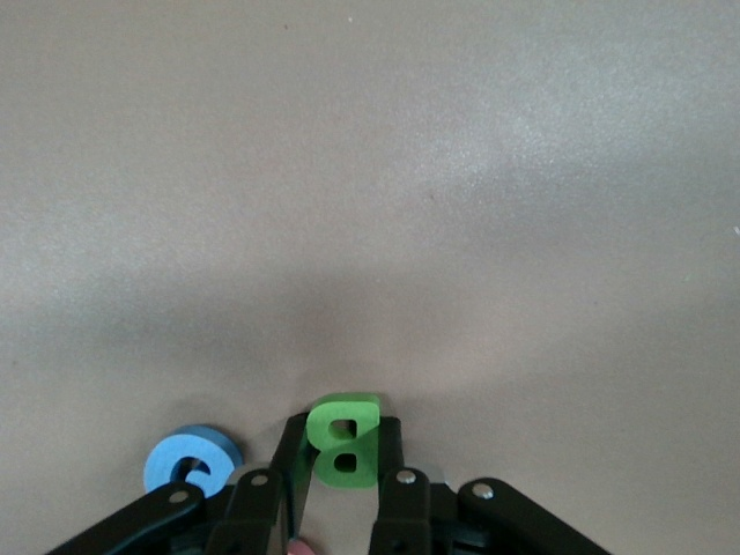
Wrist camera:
[request] Compute the depth of point (x=372, y=193) in camera coordinates.
[reply] The camera is 14.9 cm from point (x=372, y=193).
[request] Could you tell me how far apart point (x=618, y=361) and point (x=627, y=517) really are?
[reply] Best guess: 5.9 cm.
[request] Would you say point (x=355, y=259) lies more than 10 cm from where the camera is?
[reply] Yes.
[request] What is the direct line distance between point (x=372, y=193) and point (x=355, y=259)?
[reply] Roughly 2.3 cm.
[request] Distance of point (x=338, y=269) from the lens?
[reply] Approximately 15.2 cm.
[request] Can you tell how far point (x=618, y=361) is from the camera?
[reply] The camera is 15.5 cm from point (x=618, y=361).
